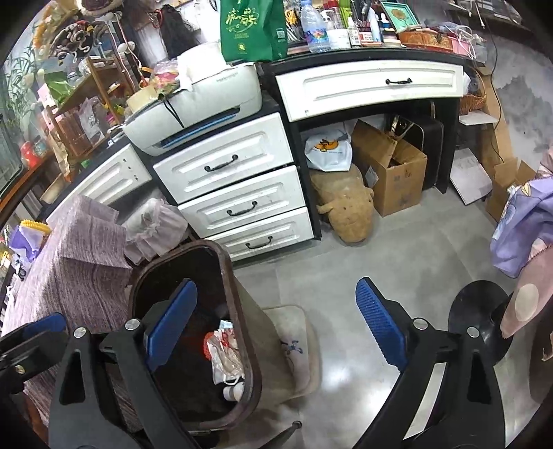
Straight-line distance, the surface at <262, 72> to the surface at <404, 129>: seventy-one centimetres.
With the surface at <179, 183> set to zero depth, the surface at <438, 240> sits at ten centimetres.
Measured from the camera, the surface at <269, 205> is seventy-four centimetres away.
